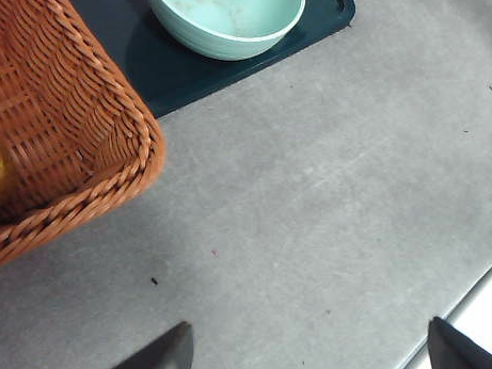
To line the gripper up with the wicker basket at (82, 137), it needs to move 144 millimetres to the left.
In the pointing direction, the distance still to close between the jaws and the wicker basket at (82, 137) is 196 millimetres.
